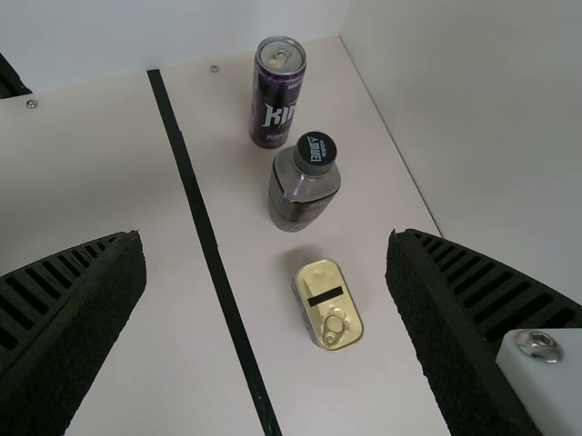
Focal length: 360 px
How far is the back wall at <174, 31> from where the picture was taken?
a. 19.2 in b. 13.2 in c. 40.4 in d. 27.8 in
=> a
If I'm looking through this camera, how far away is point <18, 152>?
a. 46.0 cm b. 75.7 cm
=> a
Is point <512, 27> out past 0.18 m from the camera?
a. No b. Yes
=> b
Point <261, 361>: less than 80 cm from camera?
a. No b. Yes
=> b
